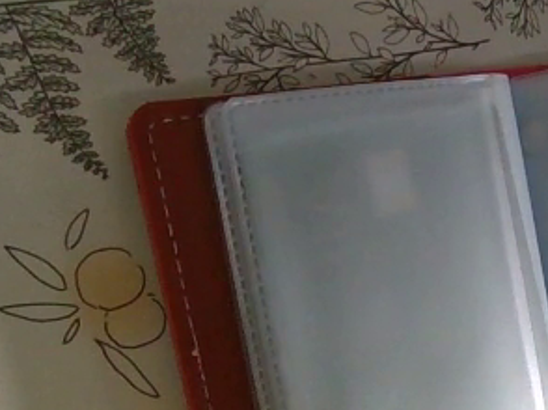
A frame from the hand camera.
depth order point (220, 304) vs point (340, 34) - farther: point (340, 34)
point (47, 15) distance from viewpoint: 4.9 inches
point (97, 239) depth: 4.8 inches
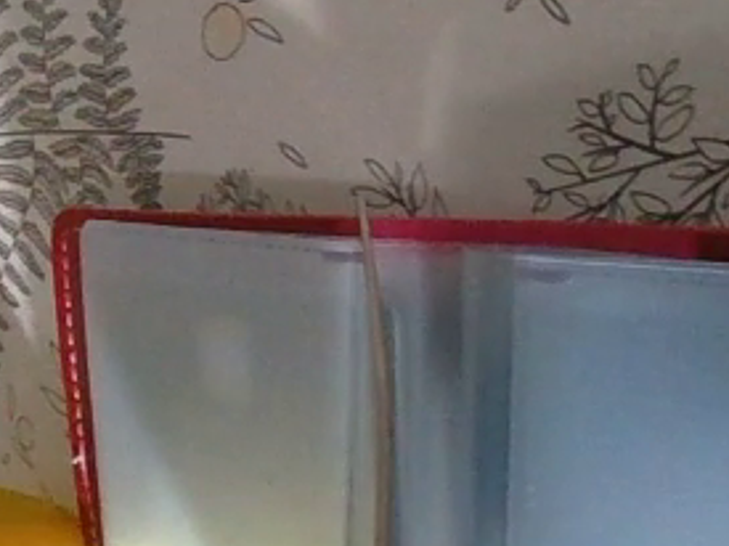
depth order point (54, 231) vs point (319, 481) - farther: point (54, 231)
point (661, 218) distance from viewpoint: 4.2 inches
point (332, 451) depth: 4.9 inches
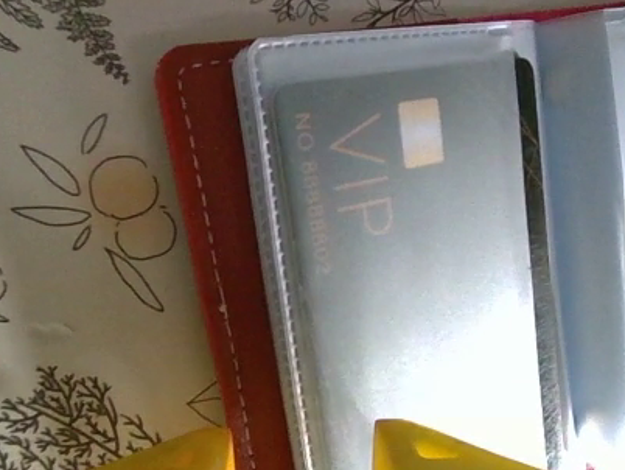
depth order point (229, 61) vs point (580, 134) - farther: point (580, 134)
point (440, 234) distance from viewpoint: 4.1 inches
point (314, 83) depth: 3.6 inches
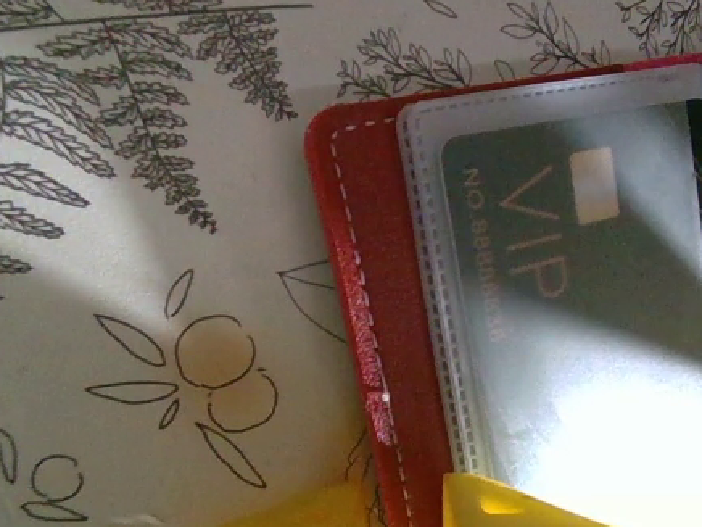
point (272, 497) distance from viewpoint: 3.5 inches
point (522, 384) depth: 3.6 inches
